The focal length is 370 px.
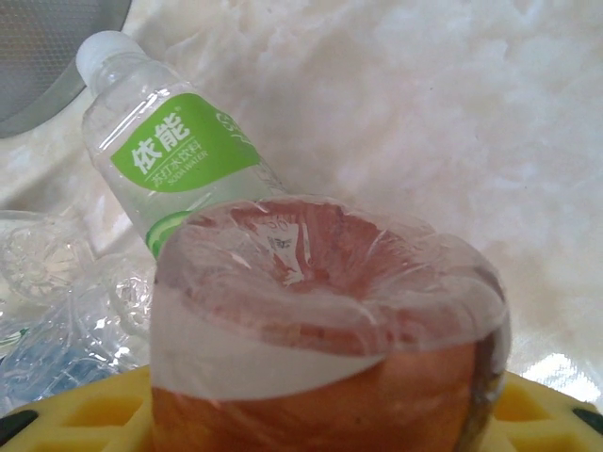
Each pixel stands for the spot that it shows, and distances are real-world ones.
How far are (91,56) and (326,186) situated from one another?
0.407 feet

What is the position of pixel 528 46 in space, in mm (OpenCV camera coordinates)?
(100, -81, 161)

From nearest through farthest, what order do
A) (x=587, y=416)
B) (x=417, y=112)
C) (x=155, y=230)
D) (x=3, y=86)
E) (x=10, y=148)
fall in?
(x=587, y=416) → (x=155, y=230) → (x=417, y=112) → (x=3, y=86) → (x=10, y=148)

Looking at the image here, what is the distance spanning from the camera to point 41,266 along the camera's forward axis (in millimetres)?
191

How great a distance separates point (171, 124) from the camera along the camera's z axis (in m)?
0.14

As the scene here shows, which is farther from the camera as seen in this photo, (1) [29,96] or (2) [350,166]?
(1) [29,96]

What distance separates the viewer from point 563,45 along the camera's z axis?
0.518ft

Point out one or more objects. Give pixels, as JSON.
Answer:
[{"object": "brown bottle", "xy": [330, 311]}]

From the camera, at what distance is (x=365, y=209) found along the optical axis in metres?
0.17

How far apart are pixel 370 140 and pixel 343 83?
33mm

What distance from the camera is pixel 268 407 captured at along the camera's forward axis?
4.5cm

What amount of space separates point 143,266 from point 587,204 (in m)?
0.21

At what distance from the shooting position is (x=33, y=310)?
0.600 ft

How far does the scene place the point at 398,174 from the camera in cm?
17.3

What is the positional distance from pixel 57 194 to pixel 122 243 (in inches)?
2.25

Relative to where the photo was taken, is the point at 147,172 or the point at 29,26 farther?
the point at 29,26

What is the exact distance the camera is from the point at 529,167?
15.8 cm

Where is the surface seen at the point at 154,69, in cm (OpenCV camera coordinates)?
(-6.3, -6.9, 15.7)
